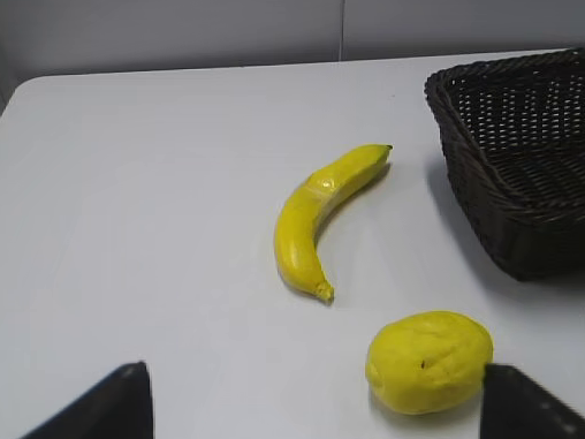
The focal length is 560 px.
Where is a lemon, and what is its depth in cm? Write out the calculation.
Location: (430, 363)
Edge pixels: (365, 375), (493, 349)
Span in the image = √((493 − 365)² + (375 − 349)²) = 131 px
True span ≈ 8.5 cm
Distance from the camera = focal length × true span ÷ span in the image = 560 × 8.5 ÷ 131 = 36.3 cm
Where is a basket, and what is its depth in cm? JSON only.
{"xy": [556, 166], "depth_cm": 54.9}
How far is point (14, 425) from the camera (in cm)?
39.9
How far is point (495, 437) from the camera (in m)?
0.110
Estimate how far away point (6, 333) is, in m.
0.454
